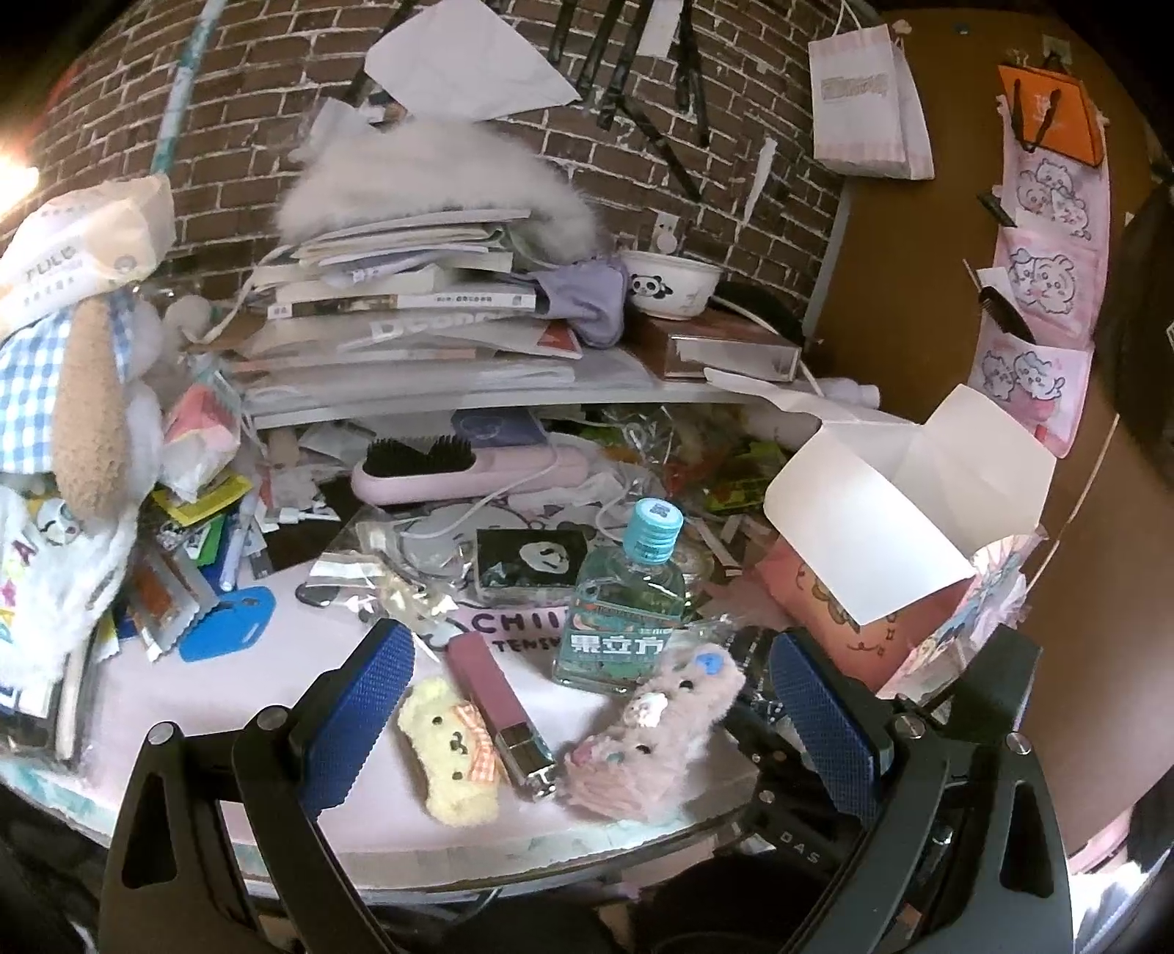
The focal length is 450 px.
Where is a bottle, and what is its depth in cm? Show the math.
Position in the image: (625, 607)
Opposite edges: (576, 581), (683, 614)
Size in the image = sqrt((683 - 576)^2 + (614 - 581)^2) = 112 px
Physical size: about 5.0 cm
Depth = focal length * physical size / size in the image = 450 * 5.0 / 112 = 20.1 cm
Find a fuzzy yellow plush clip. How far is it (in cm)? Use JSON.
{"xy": [446, 730], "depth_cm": 16.3}
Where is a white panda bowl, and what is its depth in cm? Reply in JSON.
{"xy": [666, 286], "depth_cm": 39.8}
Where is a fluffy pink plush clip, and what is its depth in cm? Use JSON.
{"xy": [625, 770], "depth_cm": 15.9}
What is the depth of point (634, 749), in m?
0.170
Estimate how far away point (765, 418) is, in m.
0.509
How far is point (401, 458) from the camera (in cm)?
30.8
